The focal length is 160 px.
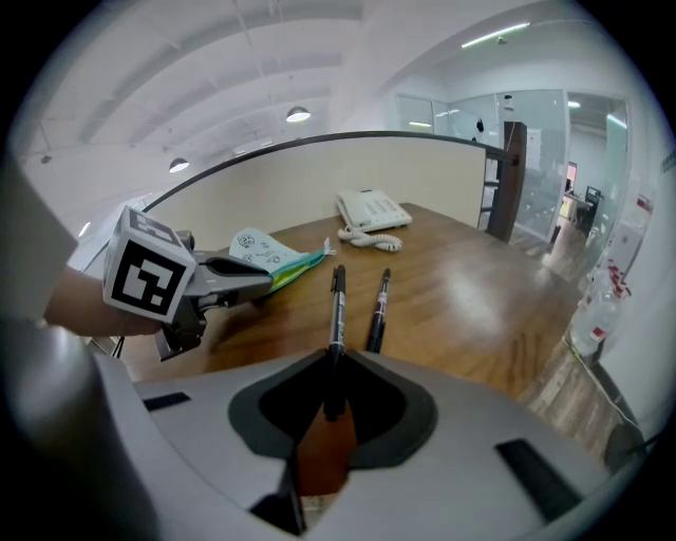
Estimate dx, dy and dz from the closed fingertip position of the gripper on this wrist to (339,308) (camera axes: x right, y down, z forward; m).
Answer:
(0.007, -0.021, 0.032)

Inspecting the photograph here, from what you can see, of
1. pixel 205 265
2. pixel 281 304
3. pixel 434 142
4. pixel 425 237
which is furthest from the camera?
pixel 434 142

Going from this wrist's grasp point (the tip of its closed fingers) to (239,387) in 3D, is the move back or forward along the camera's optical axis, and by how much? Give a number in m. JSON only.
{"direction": "back", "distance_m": 0.056}

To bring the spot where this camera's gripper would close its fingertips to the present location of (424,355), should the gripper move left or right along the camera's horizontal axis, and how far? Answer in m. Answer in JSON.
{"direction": "right", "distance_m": 0.088}

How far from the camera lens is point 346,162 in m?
0.470

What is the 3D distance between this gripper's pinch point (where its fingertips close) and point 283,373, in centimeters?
4.2

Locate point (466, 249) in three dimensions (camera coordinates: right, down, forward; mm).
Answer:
(246, -42, 260)

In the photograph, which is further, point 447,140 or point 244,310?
point 447,140

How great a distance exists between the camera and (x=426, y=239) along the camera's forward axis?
0.316 meters

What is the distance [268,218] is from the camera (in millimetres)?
508

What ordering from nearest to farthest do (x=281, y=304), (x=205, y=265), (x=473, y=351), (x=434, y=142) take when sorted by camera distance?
1. (x=473, y=351)
2. (x=205, y=265)
3. (x=281, y=304)
4. (x=434, y=142)

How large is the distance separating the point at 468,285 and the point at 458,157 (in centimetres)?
71.9

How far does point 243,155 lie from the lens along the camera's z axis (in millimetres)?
396

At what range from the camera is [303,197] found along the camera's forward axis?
50.0cm

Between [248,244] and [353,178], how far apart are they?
41.1 cm

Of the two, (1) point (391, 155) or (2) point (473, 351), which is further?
(1) point (391, 155)

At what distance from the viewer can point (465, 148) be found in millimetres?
502

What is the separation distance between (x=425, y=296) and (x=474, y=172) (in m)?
0.850

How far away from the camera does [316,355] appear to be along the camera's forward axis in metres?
0.098

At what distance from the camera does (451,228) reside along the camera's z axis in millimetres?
344

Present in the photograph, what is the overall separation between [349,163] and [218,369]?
608 millimetres

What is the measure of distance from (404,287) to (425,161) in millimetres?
603

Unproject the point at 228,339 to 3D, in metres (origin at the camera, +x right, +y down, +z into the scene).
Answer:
(-0.151, 0.093, 0.182)

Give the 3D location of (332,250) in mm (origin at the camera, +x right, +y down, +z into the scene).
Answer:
(-15, -43, 331)

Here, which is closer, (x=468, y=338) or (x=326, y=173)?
(x=468, y=338)

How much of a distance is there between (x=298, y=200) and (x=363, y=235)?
310 mm

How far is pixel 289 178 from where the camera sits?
45.8 centimetres
